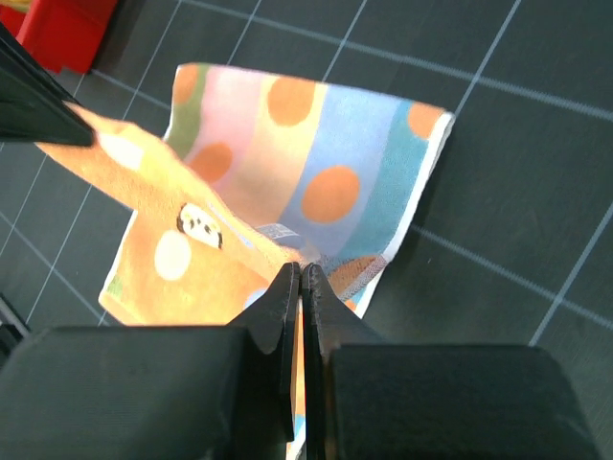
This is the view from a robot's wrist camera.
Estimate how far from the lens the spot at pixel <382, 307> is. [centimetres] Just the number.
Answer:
25.4
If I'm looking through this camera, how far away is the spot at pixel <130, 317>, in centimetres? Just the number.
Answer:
34.4
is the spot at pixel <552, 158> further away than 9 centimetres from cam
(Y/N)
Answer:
Y.
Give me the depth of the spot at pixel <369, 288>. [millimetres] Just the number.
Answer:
259
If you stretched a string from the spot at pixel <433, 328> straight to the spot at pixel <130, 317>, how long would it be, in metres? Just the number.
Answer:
0.266
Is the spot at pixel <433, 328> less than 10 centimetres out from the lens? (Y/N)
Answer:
N.
